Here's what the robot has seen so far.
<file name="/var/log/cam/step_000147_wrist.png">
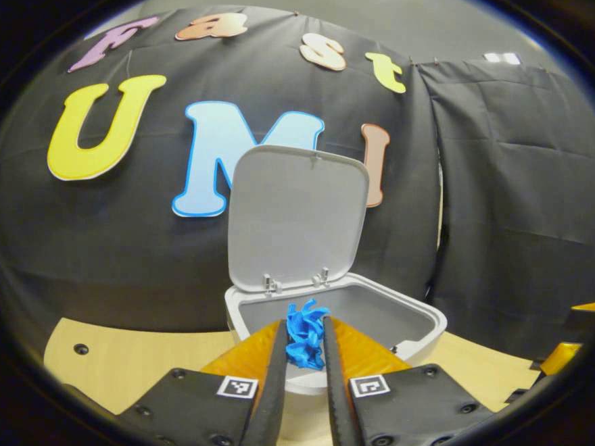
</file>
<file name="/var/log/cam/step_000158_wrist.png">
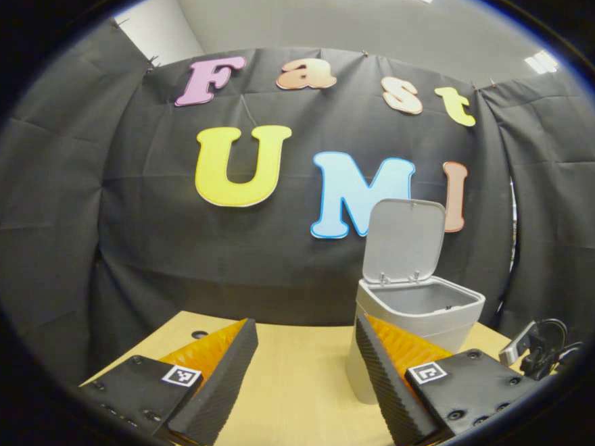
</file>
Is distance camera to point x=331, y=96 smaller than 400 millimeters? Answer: no
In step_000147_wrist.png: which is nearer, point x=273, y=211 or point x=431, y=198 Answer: point x=273, y=211
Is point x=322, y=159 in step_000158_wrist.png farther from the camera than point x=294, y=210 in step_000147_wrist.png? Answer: yes
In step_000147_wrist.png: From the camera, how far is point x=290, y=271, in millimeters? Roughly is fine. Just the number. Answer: 281
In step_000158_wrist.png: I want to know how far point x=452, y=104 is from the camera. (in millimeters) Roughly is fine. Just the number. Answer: 652
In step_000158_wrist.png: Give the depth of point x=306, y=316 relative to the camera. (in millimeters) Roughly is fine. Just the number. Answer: 666
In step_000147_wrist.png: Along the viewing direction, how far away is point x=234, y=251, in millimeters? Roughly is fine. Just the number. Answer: 241
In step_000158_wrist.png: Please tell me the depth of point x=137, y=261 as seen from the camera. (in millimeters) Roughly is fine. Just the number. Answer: 651
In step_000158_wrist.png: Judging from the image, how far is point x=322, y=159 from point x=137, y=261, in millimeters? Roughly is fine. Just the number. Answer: 793
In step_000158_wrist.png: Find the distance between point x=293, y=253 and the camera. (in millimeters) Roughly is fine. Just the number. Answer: 661
